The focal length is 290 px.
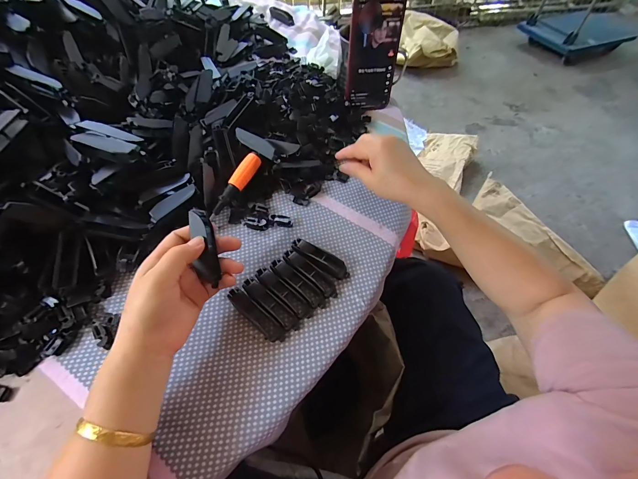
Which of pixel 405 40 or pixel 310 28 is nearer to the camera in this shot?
pixel 310 28

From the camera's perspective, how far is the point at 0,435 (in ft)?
0.836

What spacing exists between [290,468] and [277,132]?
1.722 ft

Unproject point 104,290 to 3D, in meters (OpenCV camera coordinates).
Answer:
(-0.229, 0.055, 0.315)

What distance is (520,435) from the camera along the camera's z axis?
269 mm

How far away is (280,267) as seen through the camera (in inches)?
13.07

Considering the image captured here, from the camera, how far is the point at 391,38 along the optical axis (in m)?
0.446

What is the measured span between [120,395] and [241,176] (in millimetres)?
259

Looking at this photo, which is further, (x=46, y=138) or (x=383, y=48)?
(x=383, y=48)

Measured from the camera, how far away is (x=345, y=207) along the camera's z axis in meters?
0.401

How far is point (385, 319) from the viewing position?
0.583 m

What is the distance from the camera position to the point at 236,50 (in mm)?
579

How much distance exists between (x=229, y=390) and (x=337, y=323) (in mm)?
123

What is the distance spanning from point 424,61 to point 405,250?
196.0 cm

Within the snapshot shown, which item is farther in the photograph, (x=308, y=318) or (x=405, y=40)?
(x=405, y=40)

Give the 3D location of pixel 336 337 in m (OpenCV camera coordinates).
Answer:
(0.018, 0.104, 0.310)

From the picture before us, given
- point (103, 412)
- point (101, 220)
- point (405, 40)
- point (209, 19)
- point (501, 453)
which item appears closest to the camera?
point (103, 412)

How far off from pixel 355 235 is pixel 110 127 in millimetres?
314

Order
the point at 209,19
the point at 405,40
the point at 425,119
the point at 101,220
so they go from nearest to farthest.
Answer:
the point at 101,220
the point at 209,19
the point at 425,119
the point at 405,40

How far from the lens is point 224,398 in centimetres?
27.6

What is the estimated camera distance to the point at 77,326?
297 millimetres

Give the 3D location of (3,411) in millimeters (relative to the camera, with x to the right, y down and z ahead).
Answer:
(-283, 154, 264)

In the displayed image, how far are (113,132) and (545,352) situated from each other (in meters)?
0.517
